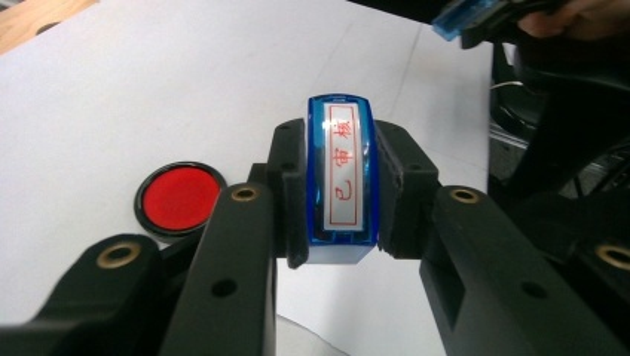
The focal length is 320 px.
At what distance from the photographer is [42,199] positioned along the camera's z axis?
242mm

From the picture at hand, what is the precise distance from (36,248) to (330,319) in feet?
0.684

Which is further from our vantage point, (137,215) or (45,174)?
(45,174)

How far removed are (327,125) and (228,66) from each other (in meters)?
0.298

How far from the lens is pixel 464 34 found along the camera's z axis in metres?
0.262

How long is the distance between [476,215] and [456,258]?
0.011 meters

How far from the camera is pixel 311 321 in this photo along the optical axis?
21.7cm

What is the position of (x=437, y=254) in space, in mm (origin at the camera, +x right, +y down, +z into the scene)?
(30, 19, 80)

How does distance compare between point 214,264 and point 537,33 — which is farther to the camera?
point 537,33

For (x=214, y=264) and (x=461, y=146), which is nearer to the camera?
(x=214, y=264)

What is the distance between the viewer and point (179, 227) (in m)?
0.231

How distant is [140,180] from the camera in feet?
0.860

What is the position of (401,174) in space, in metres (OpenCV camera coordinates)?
(0.022, -0.001, 0.083)

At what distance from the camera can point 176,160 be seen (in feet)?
0.911

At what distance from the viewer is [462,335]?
2.53 inches

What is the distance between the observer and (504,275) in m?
0.054

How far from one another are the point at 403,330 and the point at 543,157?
316 millimetres

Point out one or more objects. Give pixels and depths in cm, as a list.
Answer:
- blue stamp (342, 178): 9.8 cm
